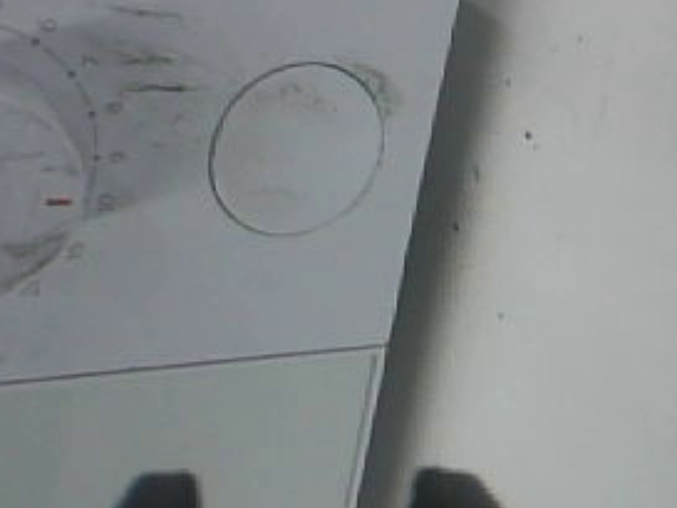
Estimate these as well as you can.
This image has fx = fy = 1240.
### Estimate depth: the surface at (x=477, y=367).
270 mm

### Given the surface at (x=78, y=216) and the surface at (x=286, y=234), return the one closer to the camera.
the surface at (x=78, y=216)

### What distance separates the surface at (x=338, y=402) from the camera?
278 mm

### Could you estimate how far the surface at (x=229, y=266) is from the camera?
248 mm

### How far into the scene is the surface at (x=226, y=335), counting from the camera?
256 mm

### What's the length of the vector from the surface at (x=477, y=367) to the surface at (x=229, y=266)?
61 mm

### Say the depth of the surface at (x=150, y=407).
256 mm

